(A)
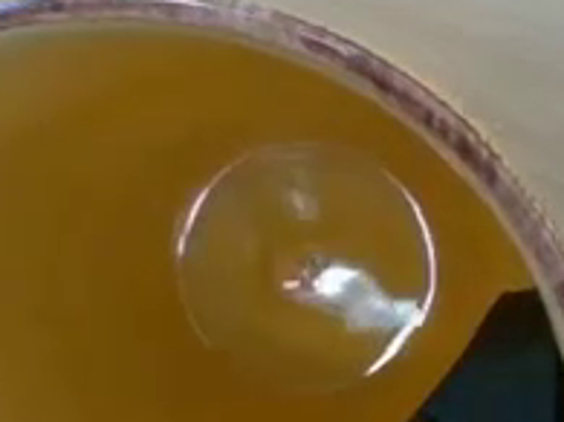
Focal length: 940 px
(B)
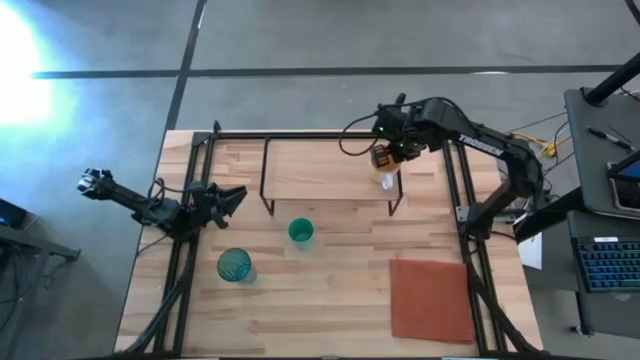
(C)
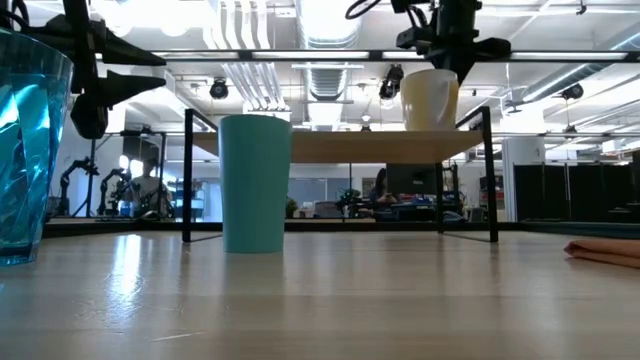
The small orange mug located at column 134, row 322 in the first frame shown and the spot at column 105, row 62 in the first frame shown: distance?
It's about 53 mm.
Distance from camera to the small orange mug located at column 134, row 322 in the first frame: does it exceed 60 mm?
Yes.
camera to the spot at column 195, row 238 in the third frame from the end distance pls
156 mm or so.
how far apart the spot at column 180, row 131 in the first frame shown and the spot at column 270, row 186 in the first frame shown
That's roughly 19 mm.
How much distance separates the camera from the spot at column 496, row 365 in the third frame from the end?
Its depth is about 83 mm.
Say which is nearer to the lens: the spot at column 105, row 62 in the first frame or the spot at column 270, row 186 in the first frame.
That would be the spot at column 105, row 62 in the first frame.
